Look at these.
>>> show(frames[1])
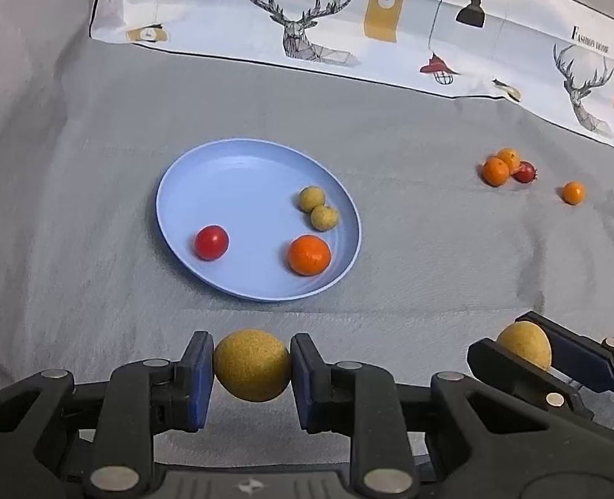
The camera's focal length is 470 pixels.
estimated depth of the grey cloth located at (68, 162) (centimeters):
42
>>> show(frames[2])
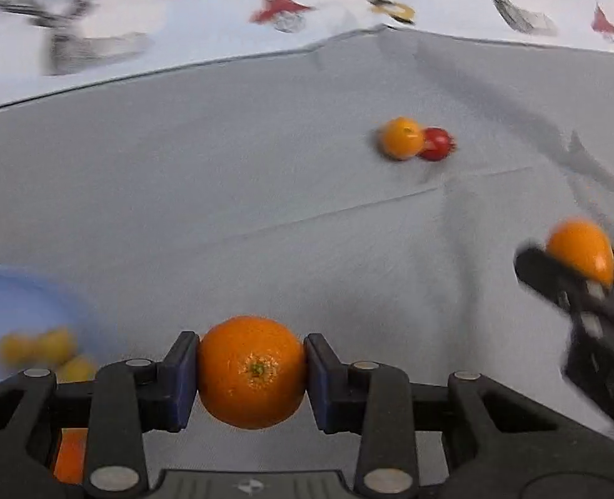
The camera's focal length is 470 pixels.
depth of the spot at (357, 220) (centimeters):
36
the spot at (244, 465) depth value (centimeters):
26
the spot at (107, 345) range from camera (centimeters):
26
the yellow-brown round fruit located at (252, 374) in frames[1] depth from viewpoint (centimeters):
13
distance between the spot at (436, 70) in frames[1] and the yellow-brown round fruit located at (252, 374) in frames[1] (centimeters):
72
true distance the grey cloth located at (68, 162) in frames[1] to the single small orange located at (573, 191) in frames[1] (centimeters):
67
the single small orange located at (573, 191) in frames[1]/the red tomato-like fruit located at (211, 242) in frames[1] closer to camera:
red tomato-like fruit
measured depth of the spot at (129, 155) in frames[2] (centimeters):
36
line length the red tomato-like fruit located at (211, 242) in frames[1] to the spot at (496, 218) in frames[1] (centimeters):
36
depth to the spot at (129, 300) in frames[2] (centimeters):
30
